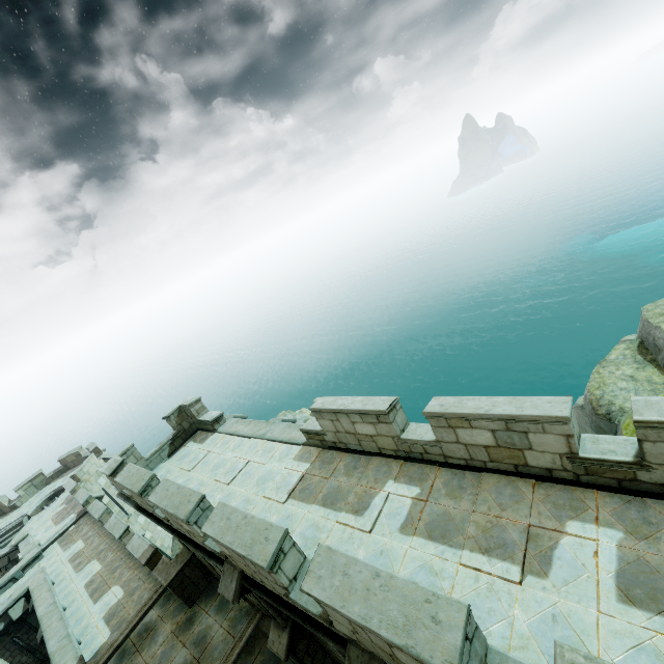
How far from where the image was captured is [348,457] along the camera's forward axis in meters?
8.52

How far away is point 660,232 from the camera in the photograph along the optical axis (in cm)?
5600

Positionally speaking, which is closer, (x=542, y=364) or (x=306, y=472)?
(x=306, y=472)

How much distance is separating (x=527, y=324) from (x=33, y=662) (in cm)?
6985

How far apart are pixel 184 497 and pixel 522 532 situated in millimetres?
7001

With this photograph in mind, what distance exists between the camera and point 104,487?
2747 cm

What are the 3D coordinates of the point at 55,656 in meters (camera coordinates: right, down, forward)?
(-10.70, 12.54, 12.84)

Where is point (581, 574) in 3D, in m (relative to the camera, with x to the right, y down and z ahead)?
(3.32, 3.23, 4.42)

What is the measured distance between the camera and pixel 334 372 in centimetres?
7600

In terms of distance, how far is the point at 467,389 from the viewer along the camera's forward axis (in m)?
54.5

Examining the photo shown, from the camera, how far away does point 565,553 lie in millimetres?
4695

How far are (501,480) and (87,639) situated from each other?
1808cm

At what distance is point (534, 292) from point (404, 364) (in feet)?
94.3

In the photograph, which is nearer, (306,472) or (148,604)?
(306,472)

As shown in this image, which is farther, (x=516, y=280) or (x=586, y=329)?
(x=516, y=280)

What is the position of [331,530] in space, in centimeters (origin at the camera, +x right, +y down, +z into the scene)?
(-1, 407, 680)

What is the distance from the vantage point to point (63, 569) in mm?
18672

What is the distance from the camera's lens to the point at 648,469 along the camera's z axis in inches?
183

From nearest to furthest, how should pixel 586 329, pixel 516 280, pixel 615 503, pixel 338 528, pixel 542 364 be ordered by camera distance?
1. pixel 615 503
2. pixel 338 528
3. pixel 586 329
4. pixel 542 364
5. pixel 516 280

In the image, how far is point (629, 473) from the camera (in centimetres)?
483

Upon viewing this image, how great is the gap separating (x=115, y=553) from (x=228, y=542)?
1718cm

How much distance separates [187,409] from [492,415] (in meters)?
12.0

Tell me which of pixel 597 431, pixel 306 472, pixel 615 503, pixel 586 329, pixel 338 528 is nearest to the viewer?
pixel 615 503
